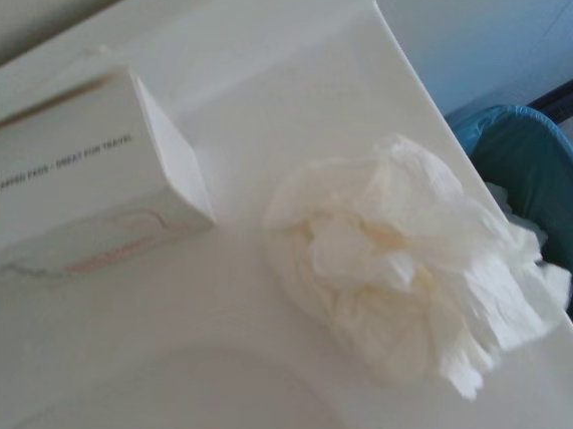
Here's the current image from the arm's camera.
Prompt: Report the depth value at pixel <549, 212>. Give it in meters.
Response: Approximately 0.831 m.

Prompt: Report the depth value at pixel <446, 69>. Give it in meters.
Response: Approximately 0.596 m.

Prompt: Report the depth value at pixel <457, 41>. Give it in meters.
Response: Approximately 0.540 m.

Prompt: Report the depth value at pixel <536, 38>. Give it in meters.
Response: Approximately 0.653 m.

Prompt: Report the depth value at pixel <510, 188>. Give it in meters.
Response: Approximately 0.880 m.

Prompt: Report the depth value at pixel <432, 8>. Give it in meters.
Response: Approximately 0.453 m.

